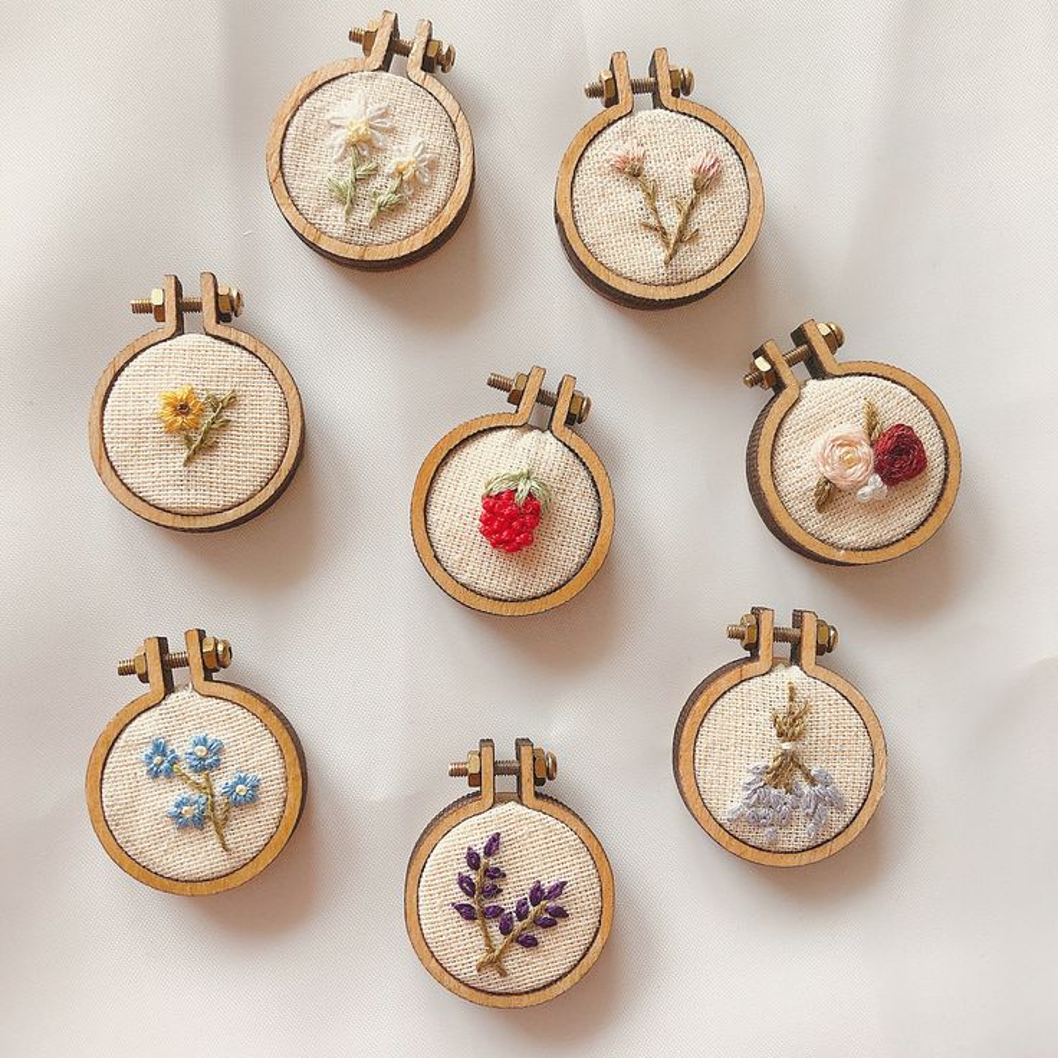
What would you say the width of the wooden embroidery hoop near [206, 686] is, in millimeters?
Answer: 30 mm wide.
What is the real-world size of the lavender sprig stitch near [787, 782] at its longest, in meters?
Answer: 0.022 m.
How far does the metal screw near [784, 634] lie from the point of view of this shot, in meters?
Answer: Estimated at 0.225 m.
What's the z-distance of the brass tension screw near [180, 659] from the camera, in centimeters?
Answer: I'd estimate 22.1 cm.
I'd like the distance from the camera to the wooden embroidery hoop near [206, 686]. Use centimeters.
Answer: Around 22.1 cm.
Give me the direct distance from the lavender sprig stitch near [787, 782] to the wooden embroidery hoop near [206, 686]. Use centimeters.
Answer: The distance is about 8.4 cm.
